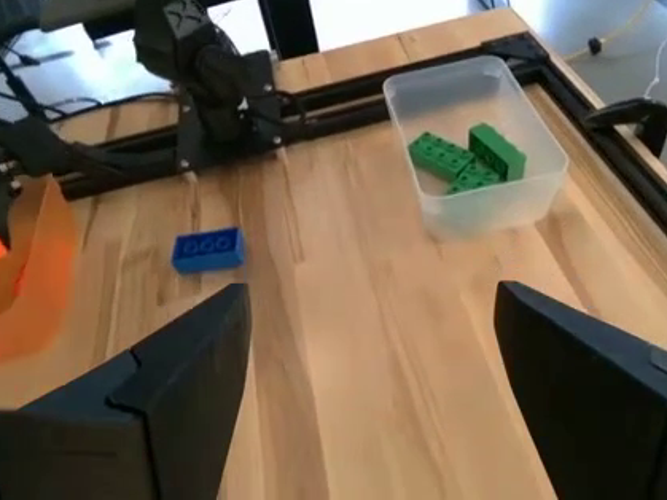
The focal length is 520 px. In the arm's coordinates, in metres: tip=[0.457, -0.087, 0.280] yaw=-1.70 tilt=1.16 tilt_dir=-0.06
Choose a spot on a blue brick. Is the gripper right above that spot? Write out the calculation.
Blue brick: pixel (206, 249)
Spot straight below the gripper: below the image
Error right in the image ≈ -0.173 m
Error up in the image ≈ 0.265 m
Image right, in the arm's axes = (cos(yaw), sin(yaw)) = (cos(-1.70), sin(-1.70)) = (-0.129, -0.992)
Image up, in the arm's axes = (-sin(yaw), cos(yaw)) = (0.992, -0.129)
Move = error right × image right + error up × image up = -0.173 × (-0.129, -0.992) + 0.265 × (0.992, -0.129) = (0.285, 0.137) m
New position = tip + move = (0.457, -0.087) + (0.285, 0.137) = (0.742, 0.050) m
Length of the move = √(0.285² + 0.137²) = 0.316 m
Lined up (within 0.02 m)? 0.316 ≥ 0.02, so no
